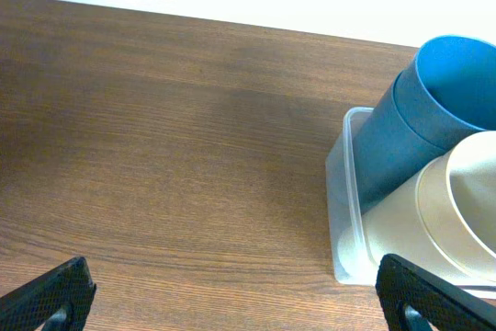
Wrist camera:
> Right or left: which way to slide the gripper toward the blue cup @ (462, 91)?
Right
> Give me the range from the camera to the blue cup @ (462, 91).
264 mm
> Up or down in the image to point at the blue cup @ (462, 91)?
Up
